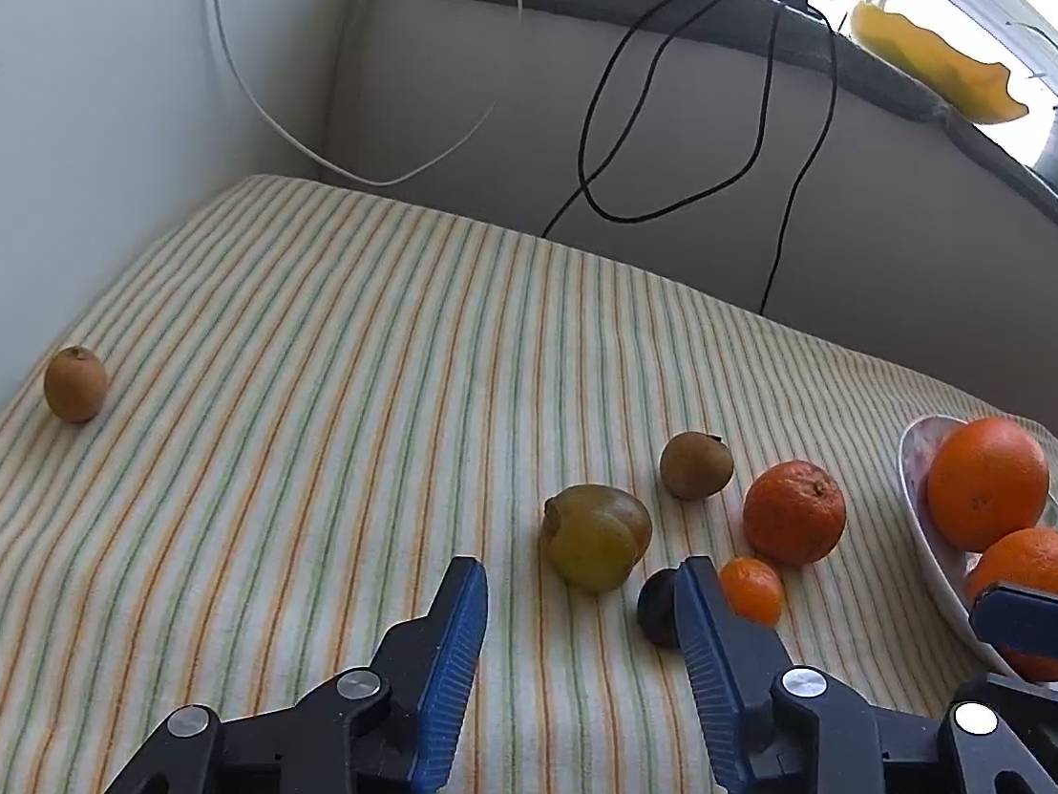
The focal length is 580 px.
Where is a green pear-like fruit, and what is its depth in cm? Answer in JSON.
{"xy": [594, 537], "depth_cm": 16.6}
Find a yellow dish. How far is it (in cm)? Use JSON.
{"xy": [938, 64], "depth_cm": 37.0}
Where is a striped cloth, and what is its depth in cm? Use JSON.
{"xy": [260, 456], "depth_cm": 16.8}
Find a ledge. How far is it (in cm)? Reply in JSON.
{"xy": [689, 7], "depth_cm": 34.2}
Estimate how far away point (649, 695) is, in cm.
15.5
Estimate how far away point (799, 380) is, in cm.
31.6
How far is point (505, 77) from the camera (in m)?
0.379
